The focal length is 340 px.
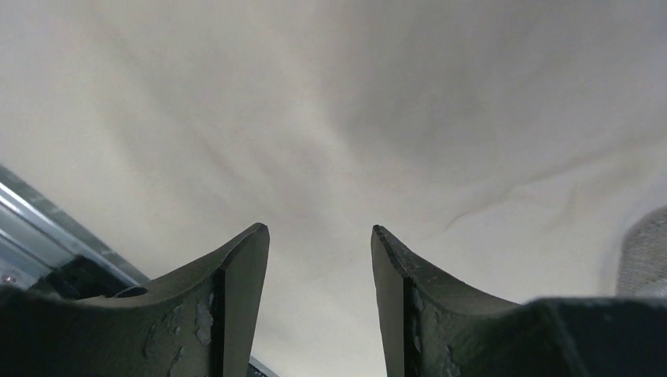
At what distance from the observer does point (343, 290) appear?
1.007ft

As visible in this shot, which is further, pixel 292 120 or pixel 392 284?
pixel 292 120

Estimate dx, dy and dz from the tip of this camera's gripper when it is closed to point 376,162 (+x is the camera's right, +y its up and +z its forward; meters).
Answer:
(0.036, 0.037, 0.086)

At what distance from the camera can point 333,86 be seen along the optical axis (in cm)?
20.5

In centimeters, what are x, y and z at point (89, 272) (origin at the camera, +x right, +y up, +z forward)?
(-20.2, -6.8, 27.8)

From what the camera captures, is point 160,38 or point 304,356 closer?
point 160,38

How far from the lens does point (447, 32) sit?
0.19 metres

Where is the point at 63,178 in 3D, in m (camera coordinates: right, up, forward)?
(-0.188, 0.008, 0.235)

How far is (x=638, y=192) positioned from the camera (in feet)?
0.84

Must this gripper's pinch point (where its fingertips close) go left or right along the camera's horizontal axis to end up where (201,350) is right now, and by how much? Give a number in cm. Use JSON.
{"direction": "left", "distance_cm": 2.3}

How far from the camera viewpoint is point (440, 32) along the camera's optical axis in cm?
19.0

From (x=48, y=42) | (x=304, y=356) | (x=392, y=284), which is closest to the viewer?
(x=392, y=284)

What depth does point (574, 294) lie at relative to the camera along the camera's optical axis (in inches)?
12.56

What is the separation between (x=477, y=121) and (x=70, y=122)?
0.26 meters

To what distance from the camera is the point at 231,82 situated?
0.20m

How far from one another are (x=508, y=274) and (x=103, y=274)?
0.35 meters

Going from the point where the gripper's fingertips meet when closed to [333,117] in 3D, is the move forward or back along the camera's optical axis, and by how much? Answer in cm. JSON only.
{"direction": "forward", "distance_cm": 6.7}

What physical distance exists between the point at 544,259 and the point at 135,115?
13.23 inches

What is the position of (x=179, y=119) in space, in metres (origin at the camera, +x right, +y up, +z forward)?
(-0.097, 0.045, 0.213)

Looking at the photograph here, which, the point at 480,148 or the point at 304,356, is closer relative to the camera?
the point at 480,148

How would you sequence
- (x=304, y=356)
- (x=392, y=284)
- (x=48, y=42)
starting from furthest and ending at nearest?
(x=304, y=356) > (x=48, y=42) > (x=392, y=284)

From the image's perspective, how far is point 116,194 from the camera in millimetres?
244

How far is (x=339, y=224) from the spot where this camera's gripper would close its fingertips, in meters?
0.12

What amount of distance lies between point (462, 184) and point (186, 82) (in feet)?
0.65

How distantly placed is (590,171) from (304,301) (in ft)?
0.83

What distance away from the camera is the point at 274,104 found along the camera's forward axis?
210mm

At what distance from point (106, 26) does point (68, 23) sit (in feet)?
0.07
